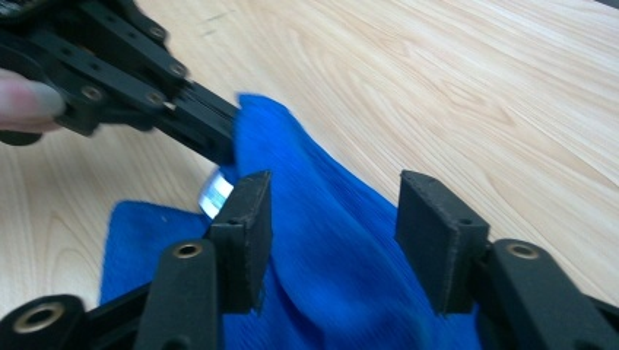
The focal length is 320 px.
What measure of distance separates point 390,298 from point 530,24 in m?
0.283

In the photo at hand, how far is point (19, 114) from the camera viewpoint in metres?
0.115

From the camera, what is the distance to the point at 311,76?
261mm

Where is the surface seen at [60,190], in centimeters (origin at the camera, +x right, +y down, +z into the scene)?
(-16.8, 1.1, 21.3)

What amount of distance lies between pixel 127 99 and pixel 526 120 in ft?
0.807

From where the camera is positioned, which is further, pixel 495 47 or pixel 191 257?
pixel 495 47

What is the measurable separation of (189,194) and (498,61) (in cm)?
26.0

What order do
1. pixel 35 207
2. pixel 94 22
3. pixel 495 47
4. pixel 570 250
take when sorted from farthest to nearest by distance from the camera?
pixel 495 47 → pixel 35 207 → pixel 570 250 → pixel 94 22

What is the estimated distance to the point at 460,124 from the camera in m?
0.224

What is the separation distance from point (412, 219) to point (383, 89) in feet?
0.589

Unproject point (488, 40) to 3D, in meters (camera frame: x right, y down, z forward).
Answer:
(0.156, -0.117, 0.273)

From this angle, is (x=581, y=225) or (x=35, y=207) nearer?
(x=581, y=225)

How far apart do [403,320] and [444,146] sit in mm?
120

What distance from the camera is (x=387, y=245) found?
0.569 feet

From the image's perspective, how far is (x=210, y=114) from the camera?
14.5 centimetres

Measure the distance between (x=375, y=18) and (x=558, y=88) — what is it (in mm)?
163

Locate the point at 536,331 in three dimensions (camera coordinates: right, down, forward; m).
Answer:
(0.033, 0.023, 0.046)

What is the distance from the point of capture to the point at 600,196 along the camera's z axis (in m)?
0.187

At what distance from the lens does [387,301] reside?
149 millimetres

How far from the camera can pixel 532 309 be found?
1.93 inches

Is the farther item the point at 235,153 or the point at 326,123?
the point at 326,123

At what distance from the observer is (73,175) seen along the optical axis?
21.9 centimetres

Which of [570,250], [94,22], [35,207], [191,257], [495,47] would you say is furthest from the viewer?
[495,47]
